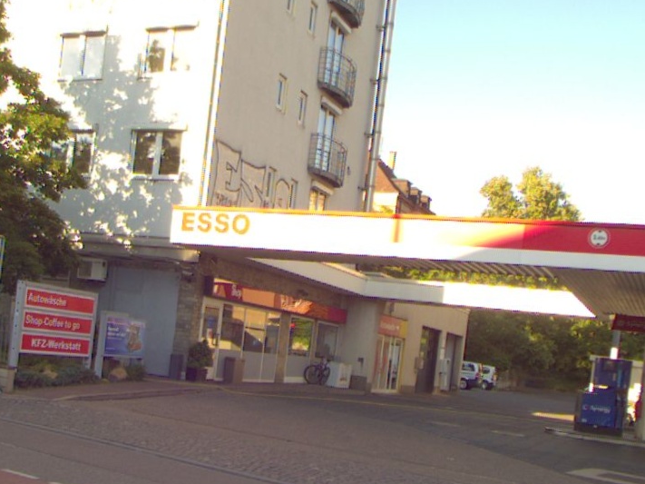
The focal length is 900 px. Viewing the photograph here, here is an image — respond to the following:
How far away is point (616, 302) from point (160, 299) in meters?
12.3

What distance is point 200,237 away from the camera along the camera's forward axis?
22160mm

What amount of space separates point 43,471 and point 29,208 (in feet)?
42.6

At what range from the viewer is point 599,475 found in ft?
52.4

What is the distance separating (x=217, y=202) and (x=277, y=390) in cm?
575

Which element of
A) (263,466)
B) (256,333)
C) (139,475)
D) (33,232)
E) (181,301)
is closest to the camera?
(139,475)

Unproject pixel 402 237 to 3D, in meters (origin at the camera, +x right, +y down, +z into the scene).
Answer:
(1.71, -0.06, 20.37)

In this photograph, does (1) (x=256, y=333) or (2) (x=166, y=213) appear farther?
(1) (x=256, y=333)

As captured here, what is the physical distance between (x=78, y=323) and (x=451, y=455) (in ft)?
28.6

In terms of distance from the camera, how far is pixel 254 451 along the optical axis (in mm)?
13380

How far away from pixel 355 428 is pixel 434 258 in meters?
3.96

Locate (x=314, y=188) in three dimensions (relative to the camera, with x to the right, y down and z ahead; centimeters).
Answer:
(-36, -170, 3101)

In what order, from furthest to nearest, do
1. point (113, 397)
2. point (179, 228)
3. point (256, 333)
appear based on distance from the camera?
1. point (256, 333)
2. point (179, 228)
3. point (113, 397)

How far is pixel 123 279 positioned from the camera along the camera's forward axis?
24.7 meters

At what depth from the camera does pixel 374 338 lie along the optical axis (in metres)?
34.5

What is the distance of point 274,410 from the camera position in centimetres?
2054

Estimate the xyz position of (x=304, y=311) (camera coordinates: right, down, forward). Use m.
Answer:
(-0.65, 2.25, 30.33)

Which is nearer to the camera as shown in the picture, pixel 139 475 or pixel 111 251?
pixel 139 475

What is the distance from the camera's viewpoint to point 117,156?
25283 mm

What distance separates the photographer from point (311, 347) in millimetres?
31888

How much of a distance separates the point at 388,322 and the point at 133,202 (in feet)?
46.5

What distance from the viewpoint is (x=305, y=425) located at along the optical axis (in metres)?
18.4

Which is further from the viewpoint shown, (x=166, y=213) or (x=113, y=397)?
(x=166, y=213)
